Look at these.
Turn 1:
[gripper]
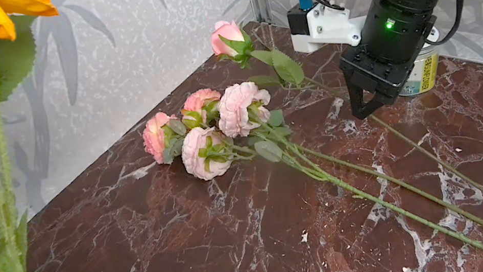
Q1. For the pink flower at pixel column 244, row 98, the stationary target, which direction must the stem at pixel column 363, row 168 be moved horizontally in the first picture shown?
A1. Left

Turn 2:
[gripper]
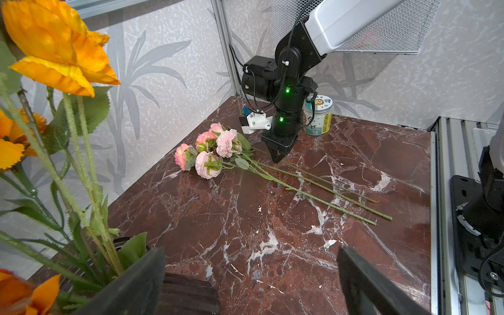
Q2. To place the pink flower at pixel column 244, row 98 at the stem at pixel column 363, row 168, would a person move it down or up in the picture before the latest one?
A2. Down

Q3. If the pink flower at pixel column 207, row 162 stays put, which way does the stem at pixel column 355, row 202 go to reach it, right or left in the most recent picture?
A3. Left

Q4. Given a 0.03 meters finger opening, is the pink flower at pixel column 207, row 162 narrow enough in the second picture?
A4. No

